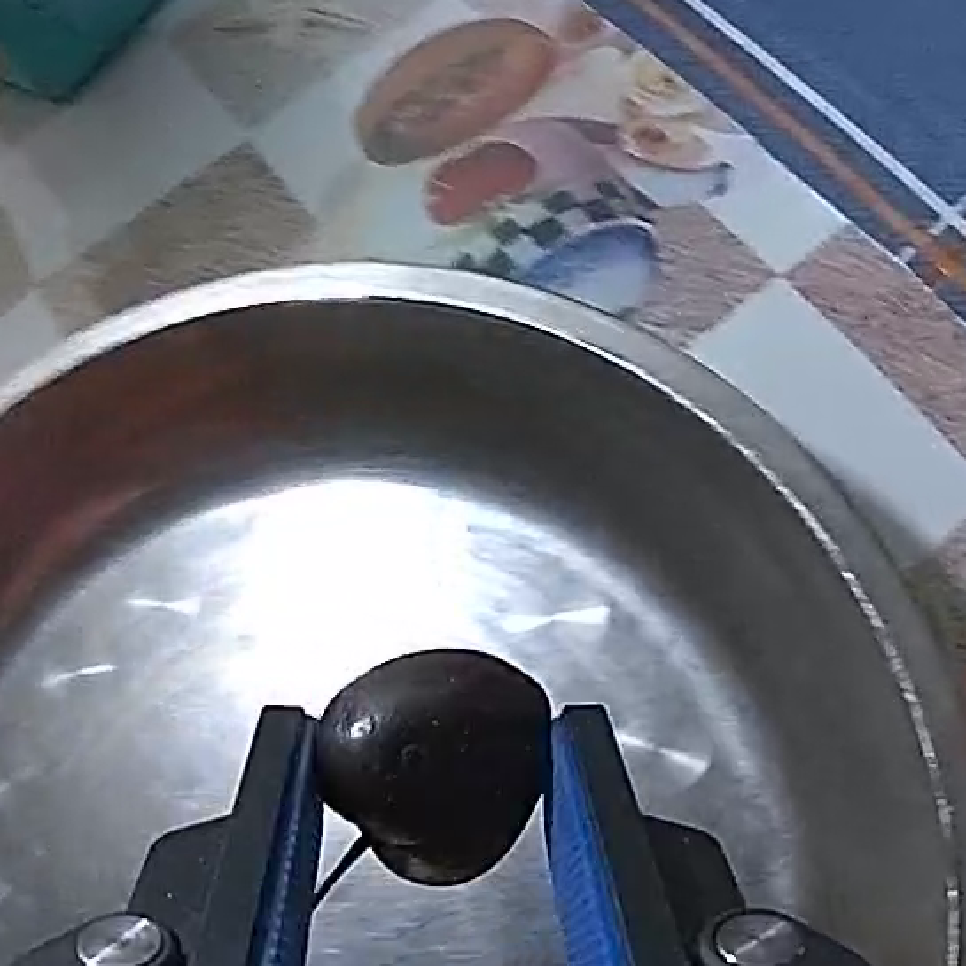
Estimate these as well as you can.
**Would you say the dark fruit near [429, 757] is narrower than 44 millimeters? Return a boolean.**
true

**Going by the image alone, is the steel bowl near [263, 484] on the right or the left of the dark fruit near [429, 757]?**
left

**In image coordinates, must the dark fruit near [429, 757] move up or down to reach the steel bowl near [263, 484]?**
up

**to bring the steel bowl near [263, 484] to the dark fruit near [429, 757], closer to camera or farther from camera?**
closer

